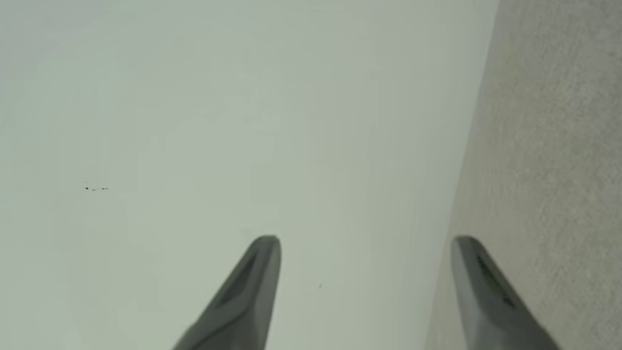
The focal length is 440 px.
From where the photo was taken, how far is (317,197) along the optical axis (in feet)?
2.248

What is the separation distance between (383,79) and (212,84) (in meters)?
0.228

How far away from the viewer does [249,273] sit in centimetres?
9.7

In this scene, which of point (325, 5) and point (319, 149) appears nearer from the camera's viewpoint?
point (325, 5)

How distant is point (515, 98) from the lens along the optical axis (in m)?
0.274

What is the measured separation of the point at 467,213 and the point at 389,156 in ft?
0.919

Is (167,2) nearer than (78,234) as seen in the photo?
Yes

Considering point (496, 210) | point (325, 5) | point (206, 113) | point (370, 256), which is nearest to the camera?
point (496, 210)

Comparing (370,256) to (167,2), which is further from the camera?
(370,256)

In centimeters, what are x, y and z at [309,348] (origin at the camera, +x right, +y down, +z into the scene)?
(-0.4, 36.0, 87.1)

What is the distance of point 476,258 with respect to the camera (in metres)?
0.091

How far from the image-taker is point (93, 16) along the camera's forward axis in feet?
1.906

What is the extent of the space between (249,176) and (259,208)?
0.191 feet

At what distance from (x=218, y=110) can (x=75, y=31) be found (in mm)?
192

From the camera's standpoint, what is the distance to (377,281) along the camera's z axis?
76.6cm

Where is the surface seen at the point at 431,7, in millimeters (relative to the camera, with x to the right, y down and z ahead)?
(149, -205, 539)

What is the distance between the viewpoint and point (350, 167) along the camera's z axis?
2.145 ft

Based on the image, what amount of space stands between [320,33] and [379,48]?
0.254ft

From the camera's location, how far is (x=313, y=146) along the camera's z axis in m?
0.642

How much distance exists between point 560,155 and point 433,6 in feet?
1.252

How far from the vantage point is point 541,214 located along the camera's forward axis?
0.747ft

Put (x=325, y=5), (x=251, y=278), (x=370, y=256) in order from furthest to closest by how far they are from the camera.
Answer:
(x=370, y=256), (x=325, y=5), (x=251, y=278)

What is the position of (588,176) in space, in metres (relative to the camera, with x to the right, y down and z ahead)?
(0.129, 0.000, 0.188)
